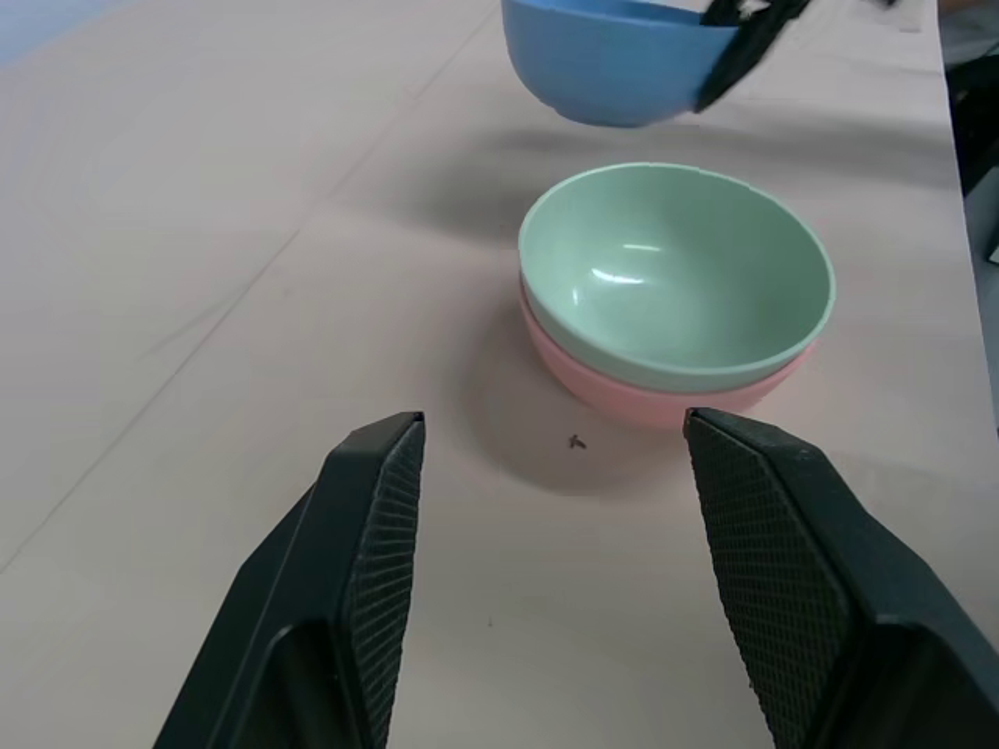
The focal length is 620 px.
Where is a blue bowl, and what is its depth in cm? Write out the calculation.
Pixel: (612, 63)
Edges: (512, 63), (714, 63)
Size in the image = 714 - 512 = 202 px
Physical size ≈ 10.7 cm
Distance from the camera = focal length · physical size / size in the image = 620 · 10.7 / 202 = 32.8 cm
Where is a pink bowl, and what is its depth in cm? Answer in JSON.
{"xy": [657, 409], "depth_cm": 24.0}
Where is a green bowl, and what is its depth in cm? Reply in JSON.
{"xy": [675, 280], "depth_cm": 32.0}
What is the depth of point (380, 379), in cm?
30.4
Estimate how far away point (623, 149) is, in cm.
41.1
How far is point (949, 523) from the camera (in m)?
0.25
